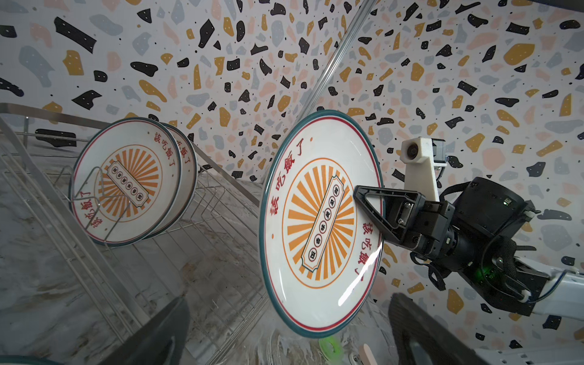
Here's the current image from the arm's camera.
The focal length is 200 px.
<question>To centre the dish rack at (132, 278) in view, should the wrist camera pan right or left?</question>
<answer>left</answer>
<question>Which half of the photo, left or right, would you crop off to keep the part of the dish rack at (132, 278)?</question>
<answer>right</answer>
